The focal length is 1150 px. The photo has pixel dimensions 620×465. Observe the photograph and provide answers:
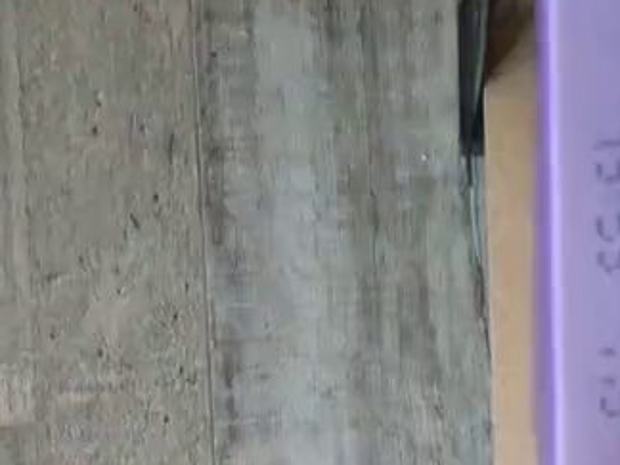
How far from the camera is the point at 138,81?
1.264 ft

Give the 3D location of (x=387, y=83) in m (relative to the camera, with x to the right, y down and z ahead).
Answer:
(0.025, -0.048, 0.377)

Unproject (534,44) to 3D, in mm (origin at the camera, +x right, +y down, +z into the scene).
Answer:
(58, -48, 298)

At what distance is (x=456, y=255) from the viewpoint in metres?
0.370

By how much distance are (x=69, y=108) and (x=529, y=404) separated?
0.602 feet

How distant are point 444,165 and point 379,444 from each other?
0.093 metres

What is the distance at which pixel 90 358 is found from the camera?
1.243ft

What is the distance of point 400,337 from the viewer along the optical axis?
369 mm

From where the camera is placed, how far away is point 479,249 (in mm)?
369

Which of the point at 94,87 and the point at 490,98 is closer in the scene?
the point at 490,98

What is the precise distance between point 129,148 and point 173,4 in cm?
4.8

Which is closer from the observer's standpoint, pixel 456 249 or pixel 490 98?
pixel 490 98

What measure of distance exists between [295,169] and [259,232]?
0.077ft

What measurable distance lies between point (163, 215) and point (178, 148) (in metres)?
0.022

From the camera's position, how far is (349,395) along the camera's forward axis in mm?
369

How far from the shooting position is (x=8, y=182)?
387 mm

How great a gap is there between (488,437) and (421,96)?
0.112m

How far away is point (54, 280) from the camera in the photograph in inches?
15.06

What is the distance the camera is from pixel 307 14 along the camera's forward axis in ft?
1.252

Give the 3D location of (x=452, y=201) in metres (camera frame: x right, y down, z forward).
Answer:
(0.046, -0.010, 0.371)
